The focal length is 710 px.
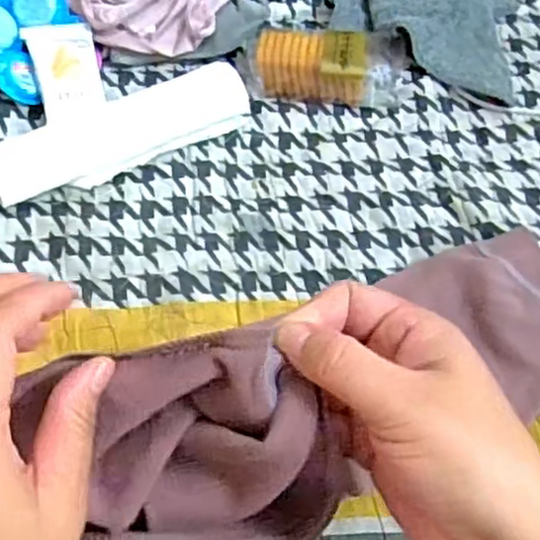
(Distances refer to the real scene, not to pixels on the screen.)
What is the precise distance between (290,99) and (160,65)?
0.110 m

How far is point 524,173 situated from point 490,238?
0.234 ft

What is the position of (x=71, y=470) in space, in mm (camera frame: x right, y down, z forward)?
(-67, 67, 243)

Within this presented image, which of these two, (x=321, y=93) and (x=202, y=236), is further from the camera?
(x=321, y=93)

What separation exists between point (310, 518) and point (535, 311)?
19.3cm

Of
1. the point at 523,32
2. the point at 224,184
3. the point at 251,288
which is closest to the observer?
the point at 251,288

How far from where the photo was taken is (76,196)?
1.606 feet

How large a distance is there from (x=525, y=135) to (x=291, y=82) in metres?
0.184

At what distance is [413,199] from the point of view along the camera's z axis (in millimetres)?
501

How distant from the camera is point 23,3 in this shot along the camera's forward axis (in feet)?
1.744

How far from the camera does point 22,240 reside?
46.5 centimetres

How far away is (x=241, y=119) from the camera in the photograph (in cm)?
54.4

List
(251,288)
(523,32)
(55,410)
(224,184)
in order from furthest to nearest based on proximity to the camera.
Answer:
1. (523,32)
2. (224,184)
3. (251,288)
4. (55,410)

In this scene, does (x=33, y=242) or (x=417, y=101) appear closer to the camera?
(x=33, y=242)

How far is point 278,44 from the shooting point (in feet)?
1.763

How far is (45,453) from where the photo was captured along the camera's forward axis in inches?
9.55

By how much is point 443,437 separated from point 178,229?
0.955ft

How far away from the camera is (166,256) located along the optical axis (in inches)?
18.42

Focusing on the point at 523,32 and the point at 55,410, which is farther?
the point at 523,32

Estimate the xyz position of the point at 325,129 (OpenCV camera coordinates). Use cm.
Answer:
(4.4, -11.0, 54.6)

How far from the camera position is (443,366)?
0.249m

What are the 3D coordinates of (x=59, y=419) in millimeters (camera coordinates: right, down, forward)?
(-73, 52, 249)

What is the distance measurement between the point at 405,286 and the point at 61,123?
0.901 ft
